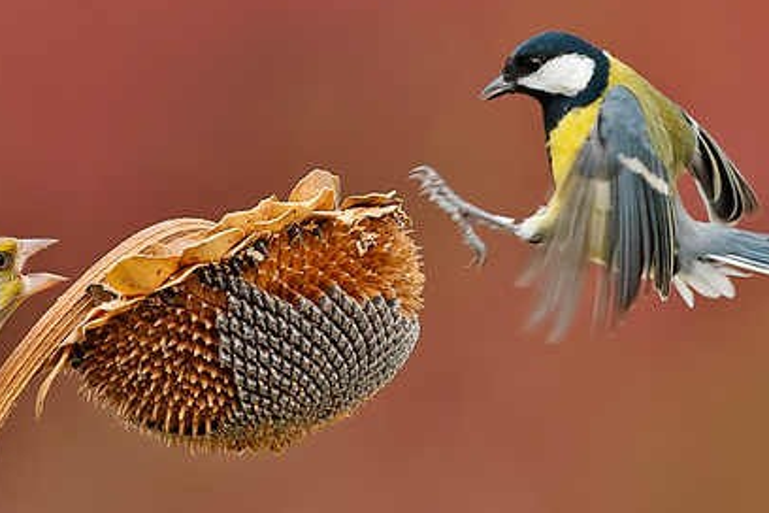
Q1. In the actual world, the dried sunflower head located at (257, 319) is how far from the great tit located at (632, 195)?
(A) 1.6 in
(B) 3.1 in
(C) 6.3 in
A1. C

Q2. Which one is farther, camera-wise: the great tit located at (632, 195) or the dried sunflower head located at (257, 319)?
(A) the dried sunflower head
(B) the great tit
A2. B

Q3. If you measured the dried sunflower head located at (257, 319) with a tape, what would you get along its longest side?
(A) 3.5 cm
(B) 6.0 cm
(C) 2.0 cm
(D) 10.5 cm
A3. D

